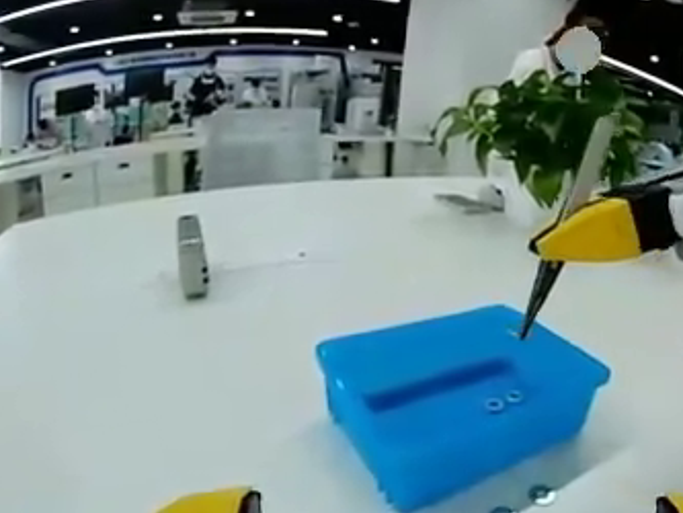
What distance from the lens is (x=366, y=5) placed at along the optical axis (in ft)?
14.976

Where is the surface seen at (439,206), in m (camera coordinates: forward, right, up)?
(0.914, 0.210, 0.109)

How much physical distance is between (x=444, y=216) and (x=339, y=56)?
474.6cm

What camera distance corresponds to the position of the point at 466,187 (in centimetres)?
111.7

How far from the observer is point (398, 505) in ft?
0.679

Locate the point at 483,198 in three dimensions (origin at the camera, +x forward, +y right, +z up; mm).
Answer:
(946, 319, 137)

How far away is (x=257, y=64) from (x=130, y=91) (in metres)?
1.615

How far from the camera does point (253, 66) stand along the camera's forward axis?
4881 mm

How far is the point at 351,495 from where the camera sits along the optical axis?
225 mm

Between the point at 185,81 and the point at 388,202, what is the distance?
4.763 m

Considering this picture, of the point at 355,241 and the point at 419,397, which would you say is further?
the point at 355,241

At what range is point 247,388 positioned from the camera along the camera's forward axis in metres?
0.327

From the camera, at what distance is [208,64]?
4793mm

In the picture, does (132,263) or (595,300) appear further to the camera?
(132,263)

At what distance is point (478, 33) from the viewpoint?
263.2 centimetres

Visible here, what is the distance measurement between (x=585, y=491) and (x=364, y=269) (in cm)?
39.5

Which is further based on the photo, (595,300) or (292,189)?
(292,189)
